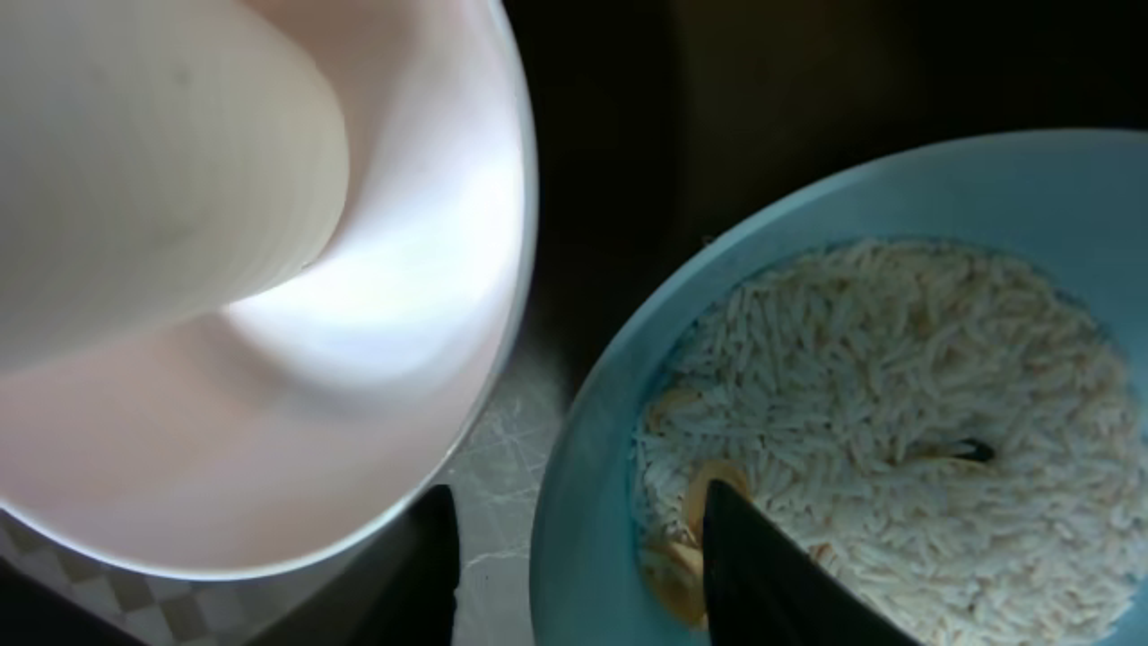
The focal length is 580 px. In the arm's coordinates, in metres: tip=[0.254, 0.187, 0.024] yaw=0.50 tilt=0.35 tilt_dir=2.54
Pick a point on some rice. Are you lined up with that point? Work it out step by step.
Rice: at (890, 349)
Spot straight below the gripper: (577, 506)
Error right in the picture ~ 0.055 m
Error up in the picture ~ 0.028 m
Picture right, in the arm's axes = (cos(yaw), sin(yaw)) = (cos(0.50), sin(0.50)) = (0.878, 0.479)
Picture up, in the arm's axes = (-sin(yaw), cos(yaw)) = (-0.479, 0.878)
Move = error right * picture right + error up * picture up = 0.055 * (0.878, 0.479) + 0.028 * (-0.479, 0.878) = (0.035, 0.051) m
Goal = tip + move = (0.254, 0.187) + (0.035, 0.051) = (0.289, 0.238) m
Length of the move = sqrt(0.035**2 + 0.051**2) = 0.062 m
Lined up (within 0.02 m)? 0.062 >= 0.02, so no
